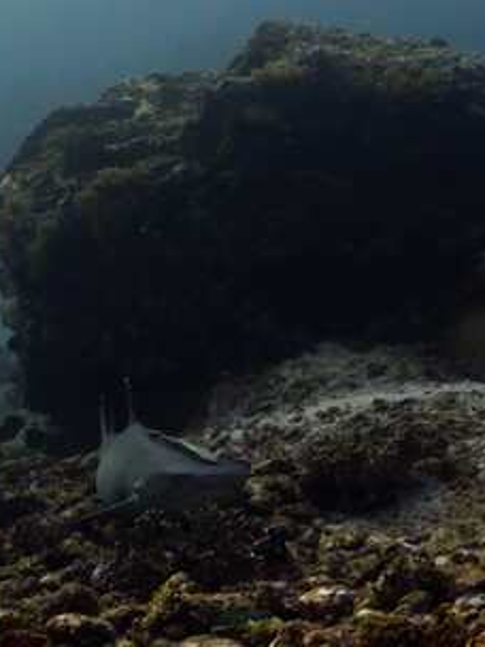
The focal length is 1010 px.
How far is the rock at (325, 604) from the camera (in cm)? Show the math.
Opposite edges: (296, 602), (354, 602)
Physical size ~ 30.3 cm
Apparent size = 354 - 296 = 58 px
Depth = focal length * physical size / apparent size = 1010 * 30.3 / 58 = 527.6 cm
